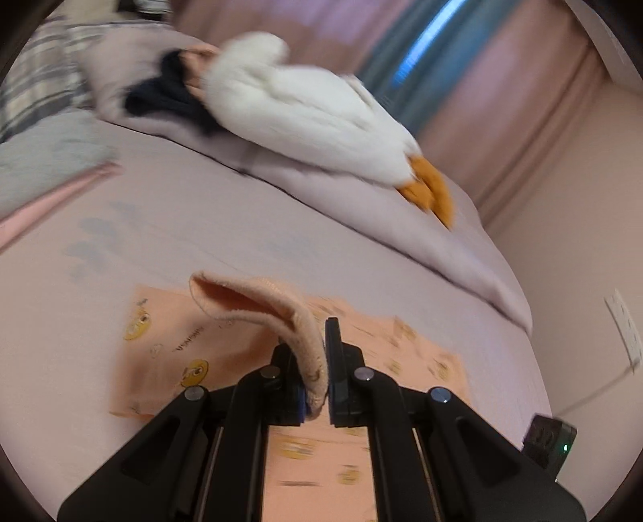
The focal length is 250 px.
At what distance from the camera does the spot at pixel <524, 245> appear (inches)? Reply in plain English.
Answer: Its depth is about 41.6 inches.
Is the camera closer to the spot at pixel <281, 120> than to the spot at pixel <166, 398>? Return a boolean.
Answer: False
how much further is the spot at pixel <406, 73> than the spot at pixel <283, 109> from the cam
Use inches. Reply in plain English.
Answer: My estimate is 19.4 inches.
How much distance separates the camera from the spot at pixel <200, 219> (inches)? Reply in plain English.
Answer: 12.0 inches.
